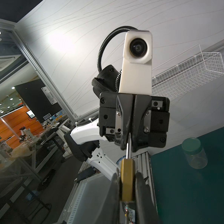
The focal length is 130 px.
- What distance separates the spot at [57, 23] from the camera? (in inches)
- 24.8 in
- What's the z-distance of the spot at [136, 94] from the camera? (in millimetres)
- 169 mm
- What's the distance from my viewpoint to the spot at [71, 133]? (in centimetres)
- 46.8 cm
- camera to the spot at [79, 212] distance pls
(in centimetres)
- 73.5 cm
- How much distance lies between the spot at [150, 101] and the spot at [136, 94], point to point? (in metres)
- 0.024 m
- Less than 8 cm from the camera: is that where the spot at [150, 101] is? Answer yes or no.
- no
